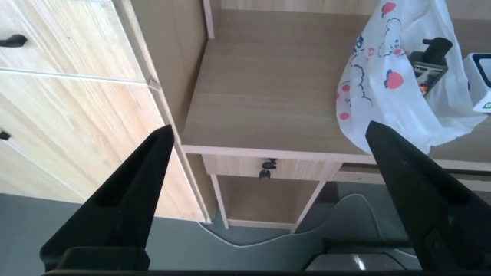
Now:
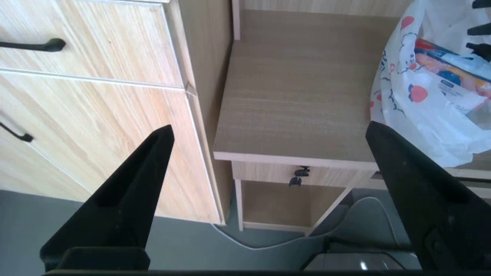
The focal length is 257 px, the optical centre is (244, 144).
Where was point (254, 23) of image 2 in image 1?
[229, 22]
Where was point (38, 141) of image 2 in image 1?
[15, 139]
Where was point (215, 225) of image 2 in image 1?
[201, 223]
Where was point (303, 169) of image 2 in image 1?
[270, 162]
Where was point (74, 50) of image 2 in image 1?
[36, 46]
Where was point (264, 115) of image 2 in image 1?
[232, 109]
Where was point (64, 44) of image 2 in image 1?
[26, 40]
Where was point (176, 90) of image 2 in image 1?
[139, 84]
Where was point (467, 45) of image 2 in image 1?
[423, 41]
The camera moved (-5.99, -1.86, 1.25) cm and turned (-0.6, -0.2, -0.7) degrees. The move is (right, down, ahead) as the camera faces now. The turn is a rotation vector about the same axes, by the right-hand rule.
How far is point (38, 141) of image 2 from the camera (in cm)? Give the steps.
In image 1: (15, 139)
Lens distortion: small
With the camera's turn undone = (15, 139) rotated by (0.6, 0.2, 0.7) degrees = (17, 134)
Shift in x = 17 - 38 = -21 px
Pixels from centre = 17 - 244 = -227 px
Depth = (focal length * move right - pixels from centre * move ahead) / shift = (257 * (-5.99) - (-227) * 1.25) / (-21) = (-1539.43 - (-283.75)) / (-21) = -1255.68 / (-21) = 59.8 cm
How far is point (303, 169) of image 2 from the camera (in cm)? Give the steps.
In image 1: (270, 162)
Lens distortion: small
With the camera's turn undone = (270, 162) rotated by (0.6, 0.2, 0.7) degrees = (271, 160)
Shift in x = 271 - 303 = -32 px
Pixels from centre = 271 - 244 = 27 px
Depth = (focal length * move right - pixels from centre * move ahead) / shift = (257 * (-5.99) - 27 * 1.25) / (-32) = (-1539.43 - 33.75) / (-32) = -1573.18 / (-32) = 49.2 cm
